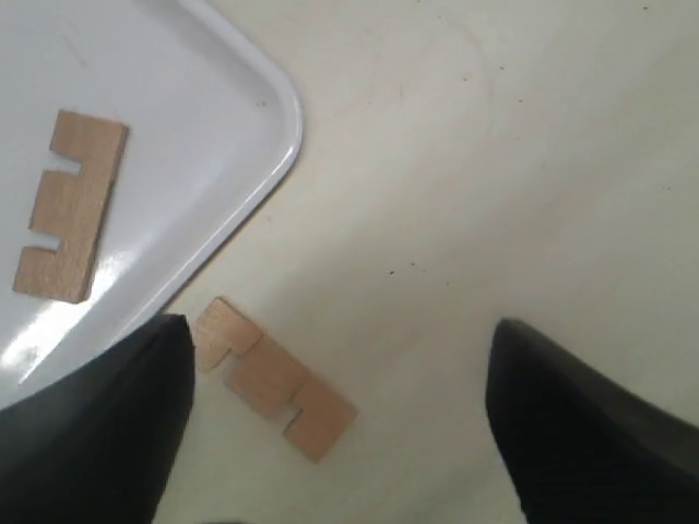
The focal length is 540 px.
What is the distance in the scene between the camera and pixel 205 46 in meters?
0.220

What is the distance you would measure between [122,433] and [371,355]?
5.71 inches

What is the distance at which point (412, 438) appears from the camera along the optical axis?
22.2cm

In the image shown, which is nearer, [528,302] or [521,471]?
[521,471]

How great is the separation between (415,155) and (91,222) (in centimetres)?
13.3

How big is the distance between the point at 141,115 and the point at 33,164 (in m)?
0.046

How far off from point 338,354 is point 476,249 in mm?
72

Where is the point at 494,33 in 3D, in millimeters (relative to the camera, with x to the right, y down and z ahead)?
(61, -86, 227)

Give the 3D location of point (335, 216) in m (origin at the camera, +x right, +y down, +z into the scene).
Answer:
(-0.005, -0.009, 0.223)

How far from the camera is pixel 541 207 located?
225 mm

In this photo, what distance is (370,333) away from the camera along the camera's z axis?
0.730 feet

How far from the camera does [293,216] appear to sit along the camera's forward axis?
22.3cm

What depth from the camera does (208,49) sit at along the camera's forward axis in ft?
0.723

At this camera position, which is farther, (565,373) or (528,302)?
(528,302)

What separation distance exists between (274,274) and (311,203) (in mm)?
33

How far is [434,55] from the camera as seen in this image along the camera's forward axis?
0.741 feet

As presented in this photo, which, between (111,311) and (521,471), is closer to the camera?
(521,471)

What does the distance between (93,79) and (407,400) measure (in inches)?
7.18

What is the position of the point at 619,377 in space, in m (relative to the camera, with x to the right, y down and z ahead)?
(0.113, 0.058, 0.225)

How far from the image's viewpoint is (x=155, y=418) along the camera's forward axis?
0.099 meters

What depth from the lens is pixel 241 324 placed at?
220mm
